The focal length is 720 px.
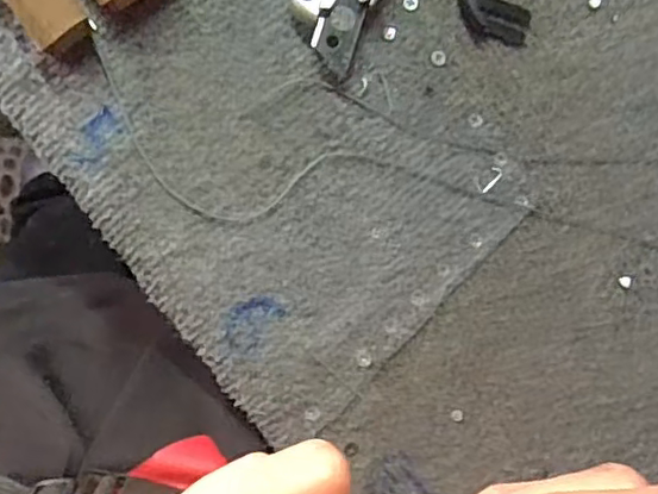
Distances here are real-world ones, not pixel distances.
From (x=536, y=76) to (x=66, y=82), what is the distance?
20.8 centimetres

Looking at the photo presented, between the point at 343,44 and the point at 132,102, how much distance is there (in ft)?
0.30

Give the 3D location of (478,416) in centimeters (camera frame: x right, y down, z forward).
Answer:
(6.9, 7.8, 33.0)

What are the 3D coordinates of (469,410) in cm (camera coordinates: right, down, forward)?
(6.4, 7.5, 32.9)

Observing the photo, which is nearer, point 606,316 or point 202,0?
point 202,0

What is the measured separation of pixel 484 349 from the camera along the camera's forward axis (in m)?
0.33

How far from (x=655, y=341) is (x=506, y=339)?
0.244 ft

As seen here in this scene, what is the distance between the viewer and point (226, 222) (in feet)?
1.02

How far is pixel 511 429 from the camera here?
0.33 metres

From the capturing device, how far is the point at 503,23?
323mm

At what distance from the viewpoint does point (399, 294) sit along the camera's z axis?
1.058ft

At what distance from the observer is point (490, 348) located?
0.33 metres

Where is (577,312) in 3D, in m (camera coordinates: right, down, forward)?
(0.117, 0.031, 0.336)

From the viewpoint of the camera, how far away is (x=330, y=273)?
319 millimetres

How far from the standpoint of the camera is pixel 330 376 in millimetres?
320

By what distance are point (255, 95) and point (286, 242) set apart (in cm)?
6.5

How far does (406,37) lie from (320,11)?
42 millimetres

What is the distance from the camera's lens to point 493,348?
0.33 metres

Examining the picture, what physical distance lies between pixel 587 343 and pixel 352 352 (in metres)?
0.11
